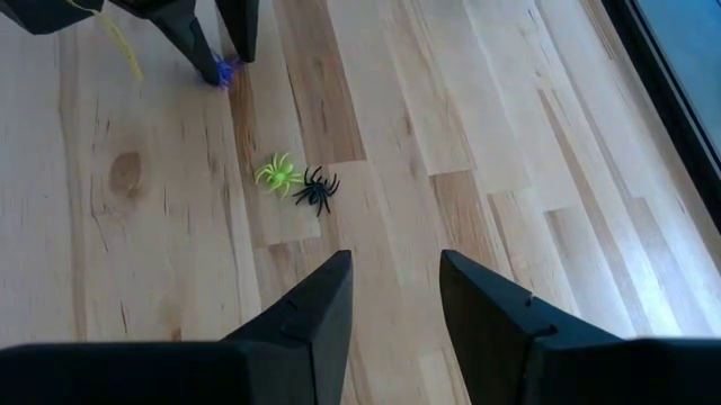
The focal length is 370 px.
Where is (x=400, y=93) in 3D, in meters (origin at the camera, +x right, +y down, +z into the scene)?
(0.026, -0.087, 0.293)

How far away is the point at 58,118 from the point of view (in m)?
0.220

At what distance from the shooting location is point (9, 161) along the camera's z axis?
0.205 meters

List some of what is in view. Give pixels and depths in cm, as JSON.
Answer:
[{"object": "yellow-green plastic spider", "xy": [276, 174], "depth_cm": 24.4}, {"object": "black plastic spider", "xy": [318, 188], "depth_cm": 24.9}]

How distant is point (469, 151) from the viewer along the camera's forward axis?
0.961ft

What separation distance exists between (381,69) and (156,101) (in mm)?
166

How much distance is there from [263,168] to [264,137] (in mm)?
23

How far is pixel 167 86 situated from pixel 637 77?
444mm

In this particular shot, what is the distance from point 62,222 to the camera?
20.3 centimetres

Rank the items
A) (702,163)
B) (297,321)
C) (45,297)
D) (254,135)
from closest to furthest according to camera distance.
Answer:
(297,321), (45,297), (254,135), (702,163)

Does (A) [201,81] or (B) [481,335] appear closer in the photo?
(B) [481,335]

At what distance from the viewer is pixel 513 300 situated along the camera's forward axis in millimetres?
73

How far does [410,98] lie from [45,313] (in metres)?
0.269

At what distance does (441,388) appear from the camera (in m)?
0.229

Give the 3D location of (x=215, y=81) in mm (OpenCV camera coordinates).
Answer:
(-105, -83, 249)

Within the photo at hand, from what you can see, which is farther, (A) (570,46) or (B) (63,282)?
(A) (570,46)

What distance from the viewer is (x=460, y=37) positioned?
33.1 centimetres

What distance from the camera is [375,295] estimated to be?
237mm
